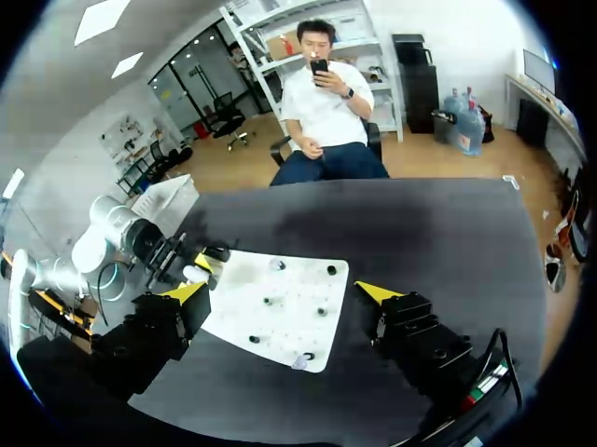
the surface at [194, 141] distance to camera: 4.401m.
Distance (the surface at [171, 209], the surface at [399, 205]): 0.557m.
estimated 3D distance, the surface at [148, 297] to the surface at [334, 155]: 0.893m.
